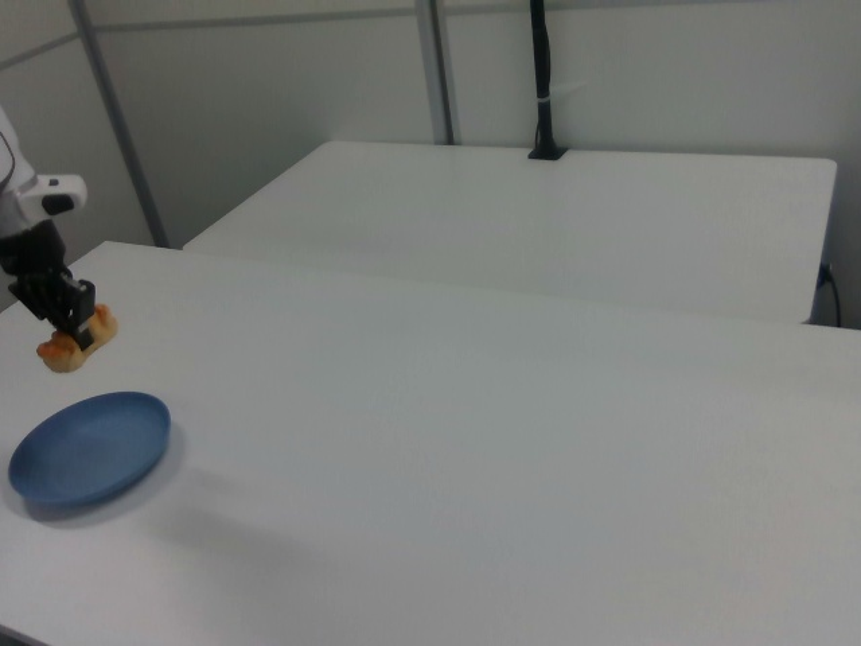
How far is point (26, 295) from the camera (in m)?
1.037
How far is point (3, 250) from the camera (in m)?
0.947
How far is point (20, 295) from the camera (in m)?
1.035
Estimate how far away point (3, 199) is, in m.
0.910
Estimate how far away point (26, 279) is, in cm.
100.9
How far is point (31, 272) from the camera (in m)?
0.963
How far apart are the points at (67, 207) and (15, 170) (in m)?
0.067
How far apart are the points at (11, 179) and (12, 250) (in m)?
0.086
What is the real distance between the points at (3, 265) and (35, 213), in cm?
8.5
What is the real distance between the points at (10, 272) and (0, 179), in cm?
15.7
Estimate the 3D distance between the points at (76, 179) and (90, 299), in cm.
14.6
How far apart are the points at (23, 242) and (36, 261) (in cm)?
2.7
